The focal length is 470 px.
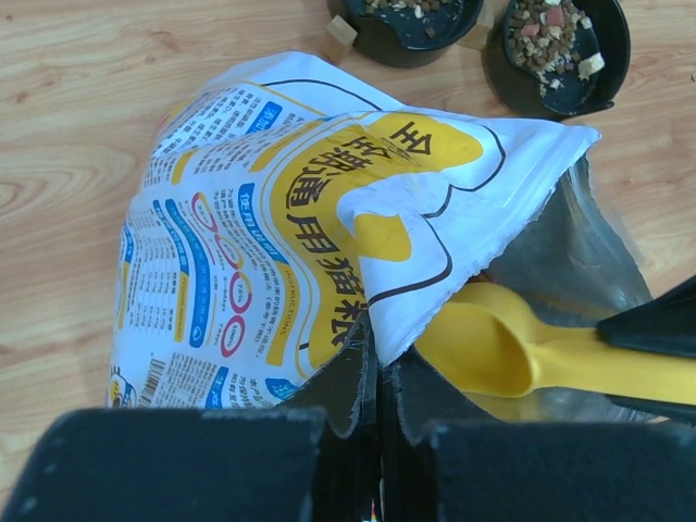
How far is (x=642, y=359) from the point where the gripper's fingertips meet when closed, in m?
0.114

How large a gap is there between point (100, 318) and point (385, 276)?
33.8 cm

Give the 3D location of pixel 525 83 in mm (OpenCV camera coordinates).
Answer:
(150, -150, 386)

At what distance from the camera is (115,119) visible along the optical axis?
1.253 feet

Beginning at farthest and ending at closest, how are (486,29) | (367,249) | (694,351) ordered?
1. (486,29)
2. (694,351)
3. (367,249)

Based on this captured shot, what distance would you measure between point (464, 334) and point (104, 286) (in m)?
0.293

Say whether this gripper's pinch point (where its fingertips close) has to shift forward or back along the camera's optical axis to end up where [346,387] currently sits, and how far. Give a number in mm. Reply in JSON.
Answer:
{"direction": "back", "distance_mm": 60}

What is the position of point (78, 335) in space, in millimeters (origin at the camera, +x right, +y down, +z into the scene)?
(-209, 58, 380)

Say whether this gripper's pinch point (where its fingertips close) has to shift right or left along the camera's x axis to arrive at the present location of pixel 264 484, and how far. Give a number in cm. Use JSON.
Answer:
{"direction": "left", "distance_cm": 1.6}

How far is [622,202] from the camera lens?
464 mm

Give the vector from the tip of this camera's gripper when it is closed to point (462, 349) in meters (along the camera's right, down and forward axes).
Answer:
(0.046, 0.025, 0.080)

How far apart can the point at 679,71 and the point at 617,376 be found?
0.453 meters

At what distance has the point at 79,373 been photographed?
381mm

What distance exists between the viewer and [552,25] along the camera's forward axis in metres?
0.401

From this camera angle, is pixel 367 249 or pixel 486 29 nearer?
pixel 367 249

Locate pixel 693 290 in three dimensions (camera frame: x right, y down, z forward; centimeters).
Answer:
(14.5, 1.3, 18.5)

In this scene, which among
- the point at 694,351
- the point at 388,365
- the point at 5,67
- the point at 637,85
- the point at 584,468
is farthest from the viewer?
the point at 637,85

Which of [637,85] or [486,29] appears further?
[637,85]

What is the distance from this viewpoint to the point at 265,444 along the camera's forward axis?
0.107 ft

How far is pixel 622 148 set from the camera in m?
0.462

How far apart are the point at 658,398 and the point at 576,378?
3.1 cm

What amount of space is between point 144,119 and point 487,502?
41.5 centimetres

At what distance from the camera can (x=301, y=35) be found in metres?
0.405

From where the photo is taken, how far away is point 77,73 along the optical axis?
14.84 inches

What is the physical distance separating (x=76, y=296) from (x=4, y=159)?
0.373 ft

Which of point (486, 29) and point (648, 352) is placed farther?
point (486, 29)

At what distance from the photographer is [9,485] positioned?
0.374 metres
